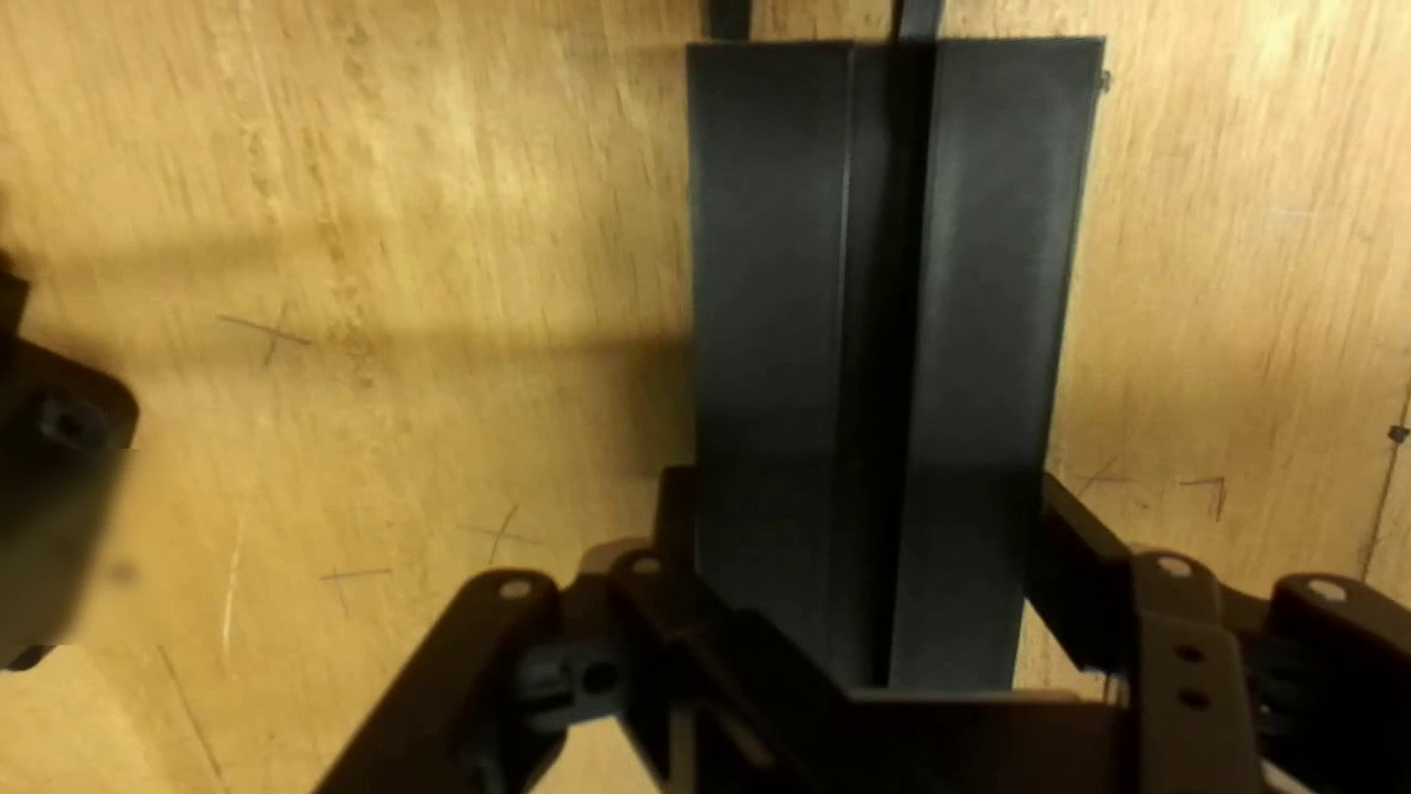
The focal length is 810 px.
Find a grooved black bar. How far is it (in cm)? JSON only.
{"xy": [1016, 86], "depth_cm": 12.2}
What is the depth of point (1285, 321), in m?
0.177
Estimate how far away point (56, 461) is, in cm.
16.9
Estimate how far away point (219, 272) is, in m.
0.168
